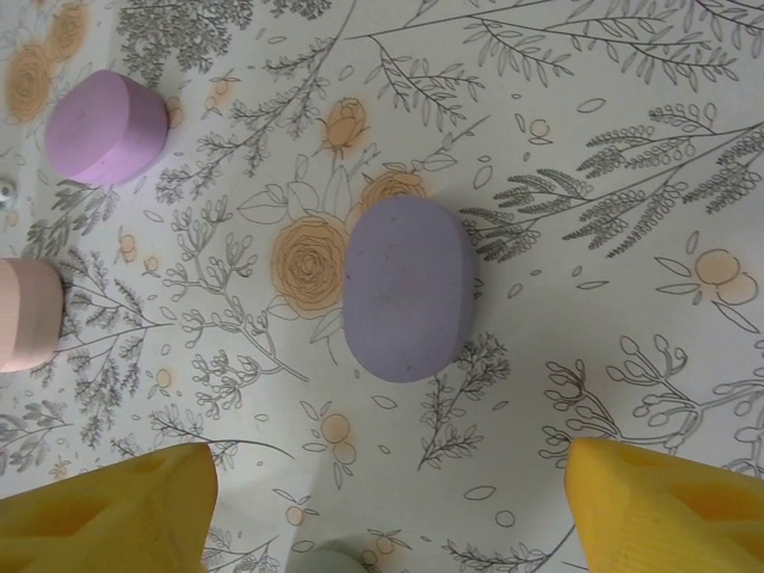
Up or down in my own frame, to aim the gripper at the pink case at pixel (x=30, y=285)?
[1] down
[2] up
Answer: [1] down
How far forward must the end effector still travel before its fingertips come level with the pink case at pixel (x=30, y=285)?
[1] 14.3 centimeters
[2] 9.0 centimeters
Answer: [1] 14.3 centimeters
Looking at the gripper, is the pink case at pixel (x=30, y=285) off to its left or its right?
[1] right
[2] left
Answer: [2] left
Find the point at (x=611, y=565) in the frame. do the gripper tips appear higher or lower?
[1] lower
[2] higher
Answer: [2] higher
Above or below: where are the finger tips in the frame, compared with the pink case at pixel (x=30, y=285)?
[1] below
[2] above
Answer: [1] below
